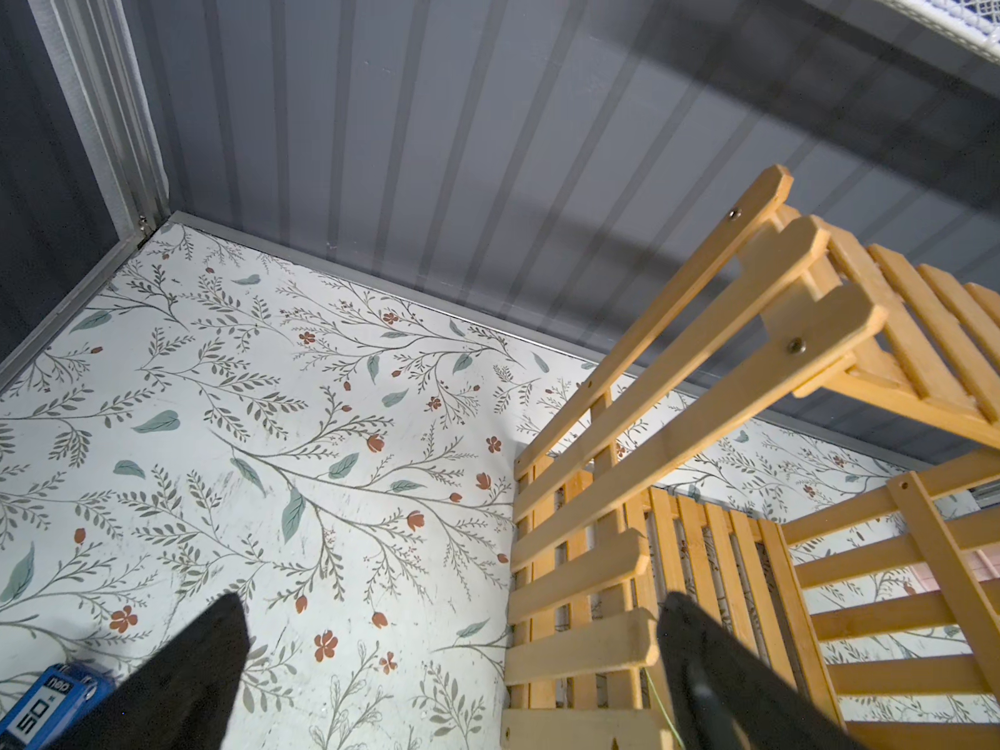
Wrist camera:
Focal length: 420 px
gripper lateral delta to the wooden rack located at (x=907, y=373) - 0.168 m to the right
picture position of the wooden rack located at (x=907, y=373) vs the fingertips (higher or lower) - higher
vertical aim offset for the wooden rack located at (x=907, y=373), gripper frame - 0.019 m up
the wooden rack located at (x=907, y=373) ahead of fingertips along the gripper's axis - 0.075 m
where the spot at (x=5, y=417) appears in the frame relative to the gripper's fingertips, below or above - above
